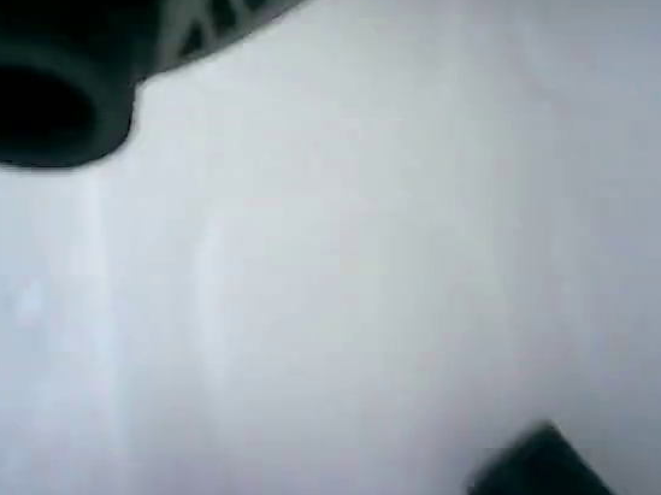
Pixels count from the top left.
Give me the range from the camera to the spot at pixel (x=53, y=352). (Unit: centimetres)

I'd say 23.9 centimetres.

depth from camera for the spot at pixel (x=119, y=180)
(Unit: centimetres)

The camera is 21.3 centimetres from the spot at pixel (x=119, y=180).

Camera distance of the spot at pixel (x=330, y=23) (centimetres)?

The camera is 18.9 centimetres from the spot at pixel (x=330, y=23).

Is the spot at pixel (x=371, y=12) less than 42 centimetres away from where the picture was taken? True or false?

True

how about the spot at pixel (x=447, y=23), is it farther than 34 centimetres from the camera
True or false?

False

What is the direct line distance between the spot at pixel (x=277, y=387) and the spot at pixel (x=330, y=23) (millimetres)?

I get 153 millimetres.

